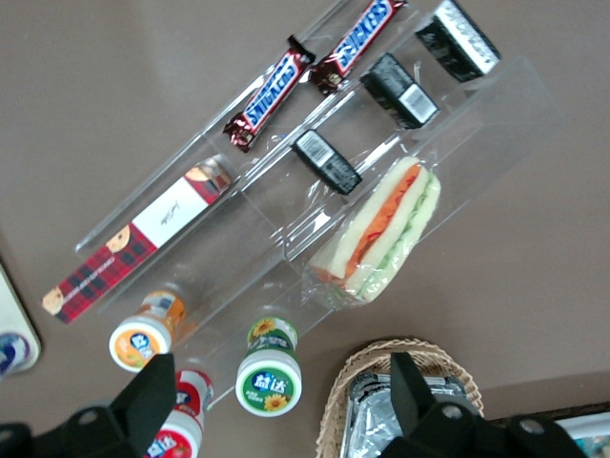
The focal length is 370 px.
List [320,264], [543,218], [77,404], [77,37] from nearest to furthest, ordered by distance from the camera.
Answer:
[320,264] → [77,37] → [543,218] → [77,404]

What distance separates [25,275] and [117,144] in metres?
0.233

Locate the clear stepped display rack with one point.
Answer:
(315, 204)

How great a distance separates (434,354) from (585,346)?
11.16 inches

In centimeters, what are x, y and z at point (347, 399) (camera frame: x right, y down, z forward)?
(5.4, 24.0, 51.6)

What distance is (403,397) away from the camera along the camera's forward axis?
0.116m

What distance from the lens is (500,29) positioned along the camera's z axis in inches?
18.17

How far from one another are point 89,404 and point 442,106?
677 millimetres

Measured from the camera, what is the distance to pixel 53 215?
0.493 m

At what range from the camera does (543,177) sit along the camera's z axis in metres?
0.510

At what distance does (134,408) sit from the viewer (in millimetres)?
107

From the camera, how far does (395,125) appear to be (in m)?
0.481

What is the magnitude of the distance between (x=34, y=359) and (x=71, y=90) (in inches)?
15.15

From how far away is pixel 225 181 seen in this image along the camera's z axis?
1.412 ft

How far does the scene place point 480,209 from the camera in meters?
0.517

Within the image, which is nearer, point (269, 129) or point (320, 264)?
point (320, 264)

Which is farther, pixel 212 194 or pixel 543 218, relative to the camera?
pixel 543 218

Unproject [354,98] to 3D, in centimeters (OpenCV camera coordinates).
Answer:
(5.8, -16.8, 47.1)
